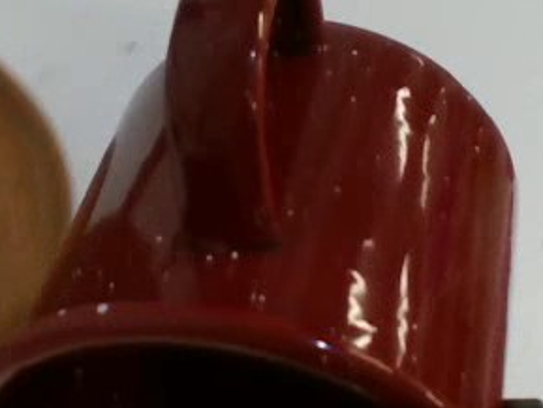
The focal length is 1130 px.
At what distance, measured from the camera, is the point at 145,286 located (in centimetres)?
14.2

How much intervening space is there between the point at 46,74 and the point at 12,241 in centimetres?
7.3

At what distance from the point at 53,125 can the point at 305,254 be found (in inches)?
10.93

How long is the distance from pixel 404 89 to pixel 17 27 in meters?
0.273

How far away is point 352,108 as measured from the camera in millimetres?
174

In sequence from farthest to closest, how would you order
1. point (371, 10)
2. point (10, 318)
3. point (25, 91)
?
point (371, 10) → point (25, 91) → point (10, 318)

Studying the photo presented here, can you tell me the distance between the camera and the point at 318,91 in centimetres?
17.6

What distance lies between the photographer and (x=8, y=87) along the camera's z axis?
40.6cm

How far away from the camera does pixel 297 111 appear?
0.559 ft

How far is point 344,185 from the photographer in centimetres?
15.9

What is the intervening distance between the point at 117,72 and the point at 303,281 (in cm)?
29.8

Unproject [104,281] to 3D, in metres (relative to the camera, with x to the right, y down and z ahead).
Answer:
(-0.022, 0.010, 0.148)

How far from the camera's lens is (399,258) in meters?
0.152

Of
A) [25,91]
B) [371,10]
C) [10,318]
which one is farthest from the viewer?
[371,10]

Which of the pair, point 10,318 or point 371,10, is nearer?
point 10,318

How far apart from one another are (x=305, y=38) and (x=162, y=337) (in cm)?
6.6

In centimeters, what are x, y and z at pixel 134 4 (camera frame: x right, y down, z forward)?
(-5.3, -7.7, 44.5)

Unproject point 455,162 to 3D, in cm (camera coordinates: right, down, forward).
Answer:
(2.9, -0.6, 17.8)

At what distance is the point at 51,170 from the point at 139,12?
85 millimetres

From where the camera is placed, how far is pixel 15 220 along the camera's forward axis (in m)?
0.380

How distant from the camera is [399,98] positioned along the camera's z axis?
18.0cm
